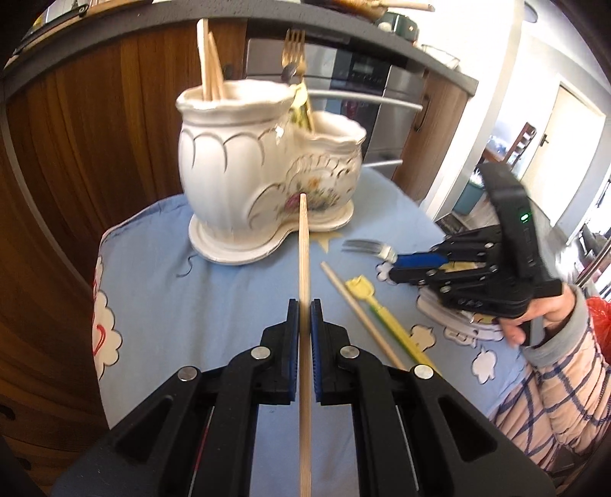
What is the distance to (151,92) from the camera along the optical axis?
0.26 meters

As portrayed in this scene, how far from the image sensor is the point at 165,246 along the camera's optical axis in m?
0.21

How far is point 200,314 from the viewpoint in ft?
0.58

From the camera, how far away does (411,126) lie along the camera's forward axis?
0.68m

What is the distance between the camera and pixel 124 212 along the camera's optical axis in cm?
37.5

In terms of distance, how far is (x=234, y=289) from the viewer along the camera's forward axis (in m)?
0.20

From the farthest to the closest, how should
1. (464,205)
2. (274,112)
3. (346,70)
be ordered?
(464,205), (346,70), (274,112)

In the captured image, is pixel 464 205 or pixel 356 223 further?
pixel 464 205

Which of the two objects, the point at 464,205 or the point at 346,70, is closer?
the point at 346,70

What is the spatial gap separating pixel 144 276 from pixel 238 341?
0.11 meters

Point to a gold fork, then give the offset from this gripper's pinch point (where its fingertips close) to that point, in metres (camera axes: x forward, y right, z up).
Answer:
(294,50), offset (0.056, -0.009, 0.253)

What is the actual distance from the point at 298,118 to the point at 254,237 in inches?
4.86

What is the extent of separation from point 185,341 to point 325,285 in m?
0.14

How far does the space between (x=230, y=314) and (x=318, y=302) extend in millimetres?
99

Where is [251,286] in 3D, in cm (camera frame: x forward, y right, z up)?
(20.5, -4.6, -3.2)

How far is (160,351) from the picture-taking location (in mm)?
147

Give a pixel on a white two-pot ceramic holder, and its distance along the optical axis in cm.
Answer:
(264,168), 14.7 cm

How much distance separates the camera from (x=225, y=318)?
180 millimetres

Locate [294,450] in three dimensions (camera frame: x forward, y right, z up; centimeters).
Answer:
(12.0, -0.5, -13.8)

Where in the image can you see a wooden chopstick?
(304, 249)
